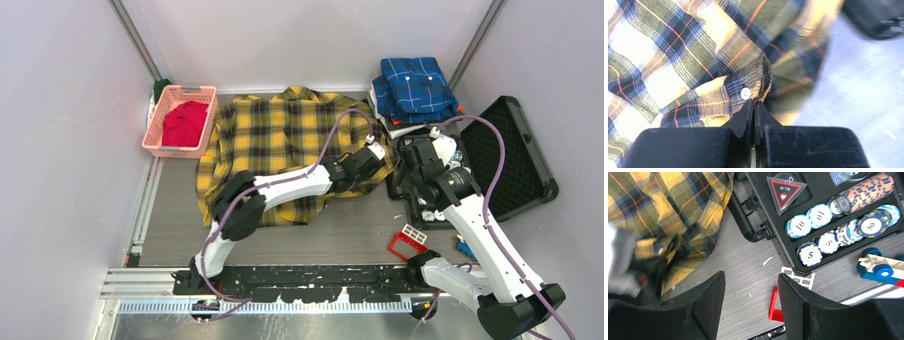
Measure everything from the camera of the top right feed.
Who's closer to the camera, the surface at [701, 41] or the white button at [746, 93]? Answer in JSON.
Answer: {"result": "white button at [746, 93]"}
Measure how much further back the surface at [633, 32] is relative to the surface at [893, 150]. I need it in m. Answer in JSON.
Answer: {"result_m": 0.044}
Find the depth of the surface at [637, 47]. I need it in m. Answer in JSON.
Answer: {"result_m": 0.253}
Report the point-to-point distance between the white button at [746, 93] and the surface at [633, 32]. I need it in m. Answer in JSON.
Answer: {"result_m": 0.236}
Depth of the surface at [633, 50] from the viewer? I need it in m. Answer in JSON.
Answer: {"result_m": 0.256}
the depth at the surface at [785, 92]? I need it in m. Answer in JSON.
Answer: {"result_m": 0.179}
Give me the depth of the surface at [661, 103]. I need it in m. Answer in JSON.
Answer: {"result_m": 0.251}
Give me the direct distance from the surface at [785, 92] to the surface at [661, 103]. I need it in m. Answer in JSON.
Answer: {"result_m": 0.208}
